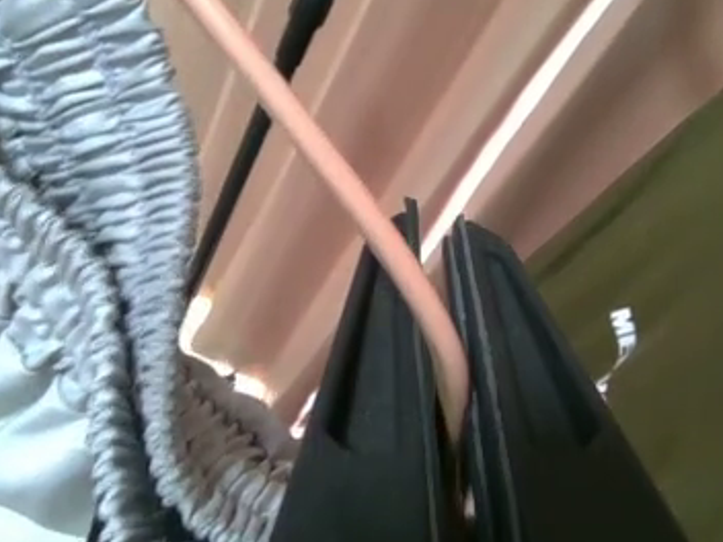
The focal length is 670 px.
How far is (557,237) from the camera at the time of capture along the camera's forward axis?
63.3 cm

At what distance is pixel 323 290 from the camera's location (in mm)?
912

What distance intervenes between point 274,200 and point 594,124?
0.48m

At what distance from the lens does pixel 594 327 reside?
502mm

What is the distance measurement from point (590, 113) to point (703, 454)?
13.35 inches

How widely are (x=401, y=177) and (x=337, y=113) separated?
11.6 cm

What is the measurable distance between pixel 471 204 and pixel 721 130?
27.8 centimetres

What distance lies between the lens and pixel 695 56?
523 millimetres

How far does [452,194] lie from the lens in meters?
0.72

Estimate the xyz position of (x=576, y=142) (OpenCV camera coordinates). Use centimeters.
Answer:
(20.1, -11.9, 61.3)

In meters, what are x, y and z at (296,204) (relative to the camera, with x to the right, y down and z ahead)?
(-0.085, -0.089, 0.903)

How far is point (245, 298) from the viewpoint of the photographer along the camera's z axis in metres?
1.07

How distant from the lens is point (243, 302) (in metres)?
1.08

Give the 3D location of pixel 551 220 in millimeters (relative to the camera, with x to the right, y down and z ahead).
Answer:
(193, -51, 668)

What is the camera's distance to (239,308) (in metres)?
1.10

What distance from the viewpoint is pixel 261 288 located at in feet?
3.37
